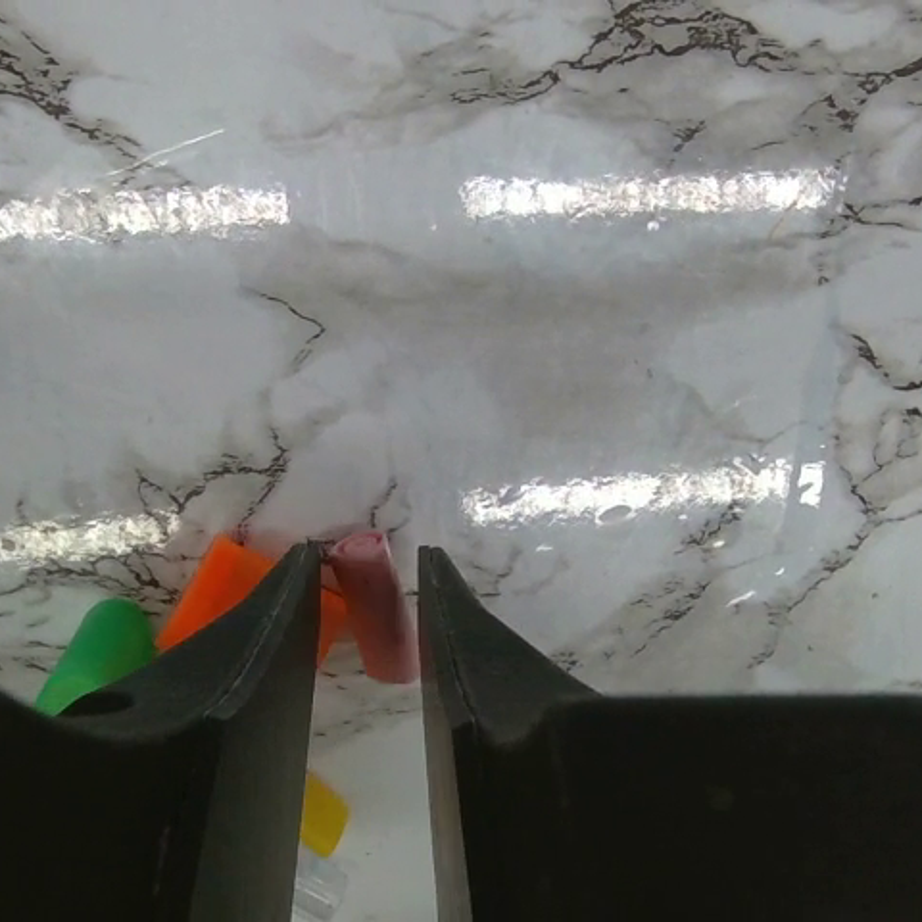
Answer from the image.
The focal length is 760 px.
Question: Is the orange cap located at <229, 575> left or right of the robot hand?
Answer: left

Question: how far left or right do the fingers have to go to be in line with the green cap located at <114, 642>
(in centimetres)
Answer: 4.9 cm left

